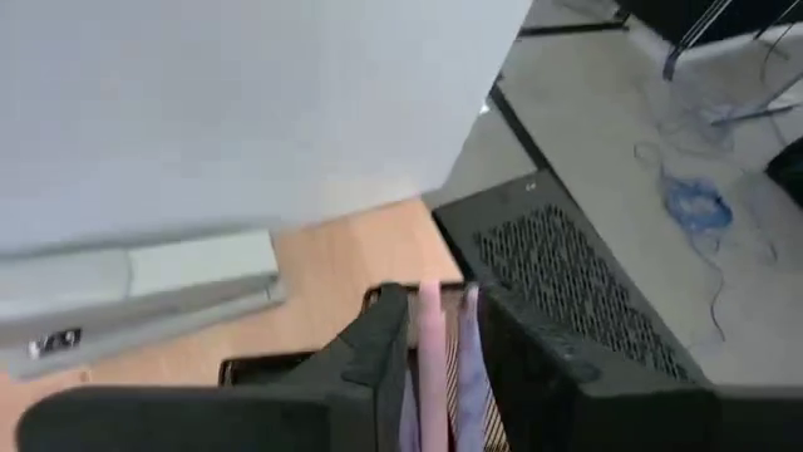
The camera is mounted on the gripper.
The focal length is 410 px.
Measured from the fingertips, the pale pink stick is 0.006 metres away.
